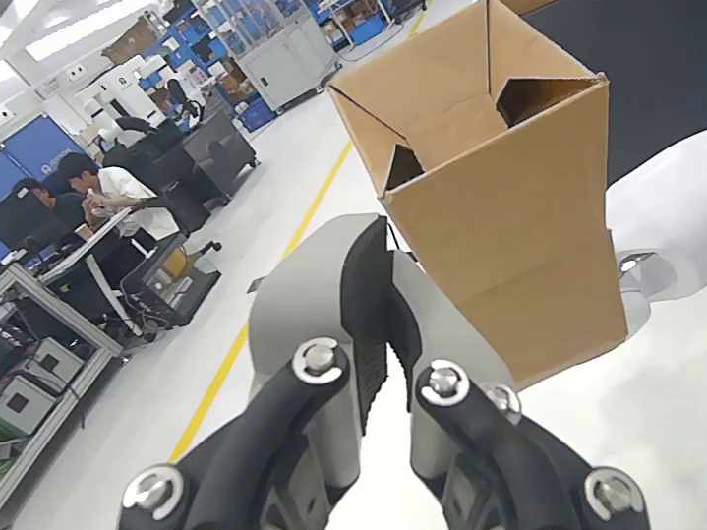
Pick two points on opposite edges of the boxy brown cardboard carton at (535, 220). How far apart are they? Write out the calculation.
Actual size ≈ 17.5 cm
Endpoints: (433, 28), (605, 350)
Size in the image = sqrt((605 - 433)^2 + (350 - 28)^2) = 365 px
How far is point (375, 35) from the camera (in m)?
6.098
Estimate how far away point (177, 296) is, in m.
3.038
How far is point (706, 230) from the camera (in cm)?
33.7
